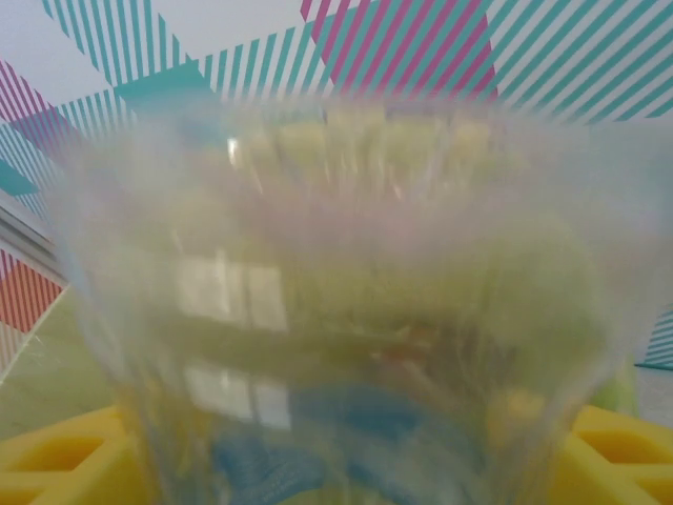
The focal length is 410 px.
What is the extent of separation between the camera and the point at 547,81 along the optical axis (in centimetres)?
19.8

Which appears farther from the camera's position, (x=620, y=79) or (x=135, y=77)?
(x=135, y=77)

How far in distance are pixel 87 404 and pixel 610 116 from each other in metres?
0.313

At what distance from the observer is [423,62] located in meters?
0.211

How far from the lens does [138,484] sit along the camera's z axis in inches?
2.77

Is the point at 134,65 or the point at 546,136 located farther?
the point at 134,65

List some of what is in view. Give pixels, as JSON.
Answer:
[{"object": "clear bottle", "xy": [337, 316]}]

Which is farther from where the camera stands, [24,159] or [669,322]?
[24,159]

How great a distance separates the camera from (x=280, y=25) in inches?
8.70

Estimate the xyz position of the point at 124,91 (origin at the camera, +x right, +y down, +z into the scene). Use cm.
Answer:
(-15.4, -12.1, 30.4)

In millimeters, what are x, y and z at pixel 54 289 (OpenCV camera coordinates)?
(-461, 60, 681)

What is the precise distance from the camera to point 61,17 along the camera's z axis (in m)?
0.266

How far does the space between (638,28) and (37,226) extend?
0.719 m

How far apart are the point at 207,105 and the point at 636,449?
0.956ft

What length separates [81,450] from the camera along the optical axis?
0.230ft

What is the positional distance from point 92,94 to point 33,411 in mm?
237

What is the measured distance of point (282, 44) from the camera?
0.753ft

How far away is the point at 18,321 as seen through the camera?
637 millimetres
